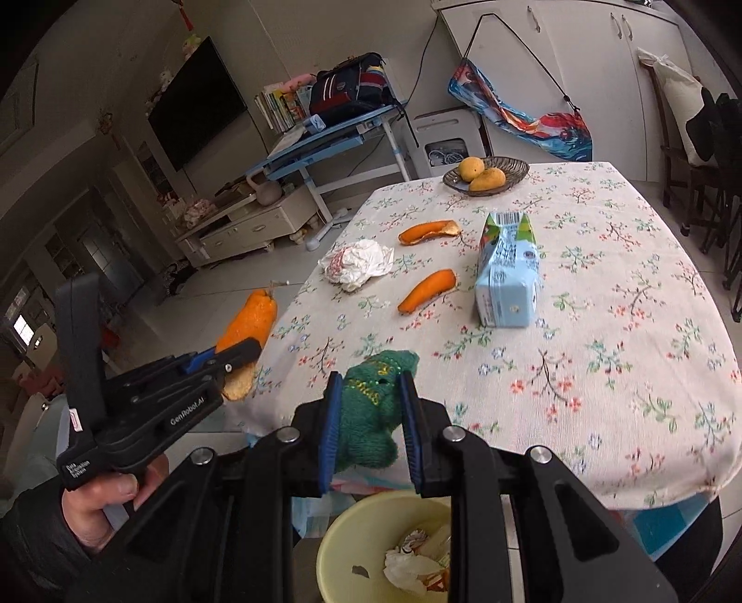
(1) What distance is the green knitted scrap seen at [376, 408] from the camera at?
Solution: around 4.3 inches
(2) Can you estimate how long the crumpled white plastic wrapper seen at [357, 265] is?
Solution: around 3.6 inches
(3) From where the camera stands, is the light-blue drink carton seen at [508, 279] or the crumpled white plastic wrapper seen at [357, 265] closer?
Solution: the light-blue drink carton
(4) Give the 3D distance separating the green knitted scrap seen at [376, 408] and the crumpled white plastic wrapper seen at [357, 265].
Solution: around 9.1 inches
(5) Straight-line distance, the dark woven fruit dish seen at [517, 167] to the worktop seen at [603, 371]?
Solution: around 15.1 inches
(6) between the pale yellow trash bin seen at [343, 548] and the worktop seen at [603, 371] which is further from camera
Solution: the pale yellow trash bin
